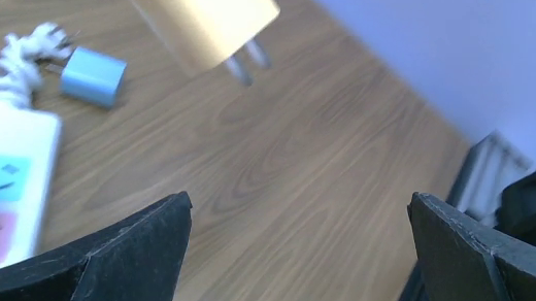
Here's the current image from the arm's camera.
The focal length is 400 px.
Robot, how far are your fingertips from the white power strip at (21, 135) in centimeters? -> 24.1 centimeters
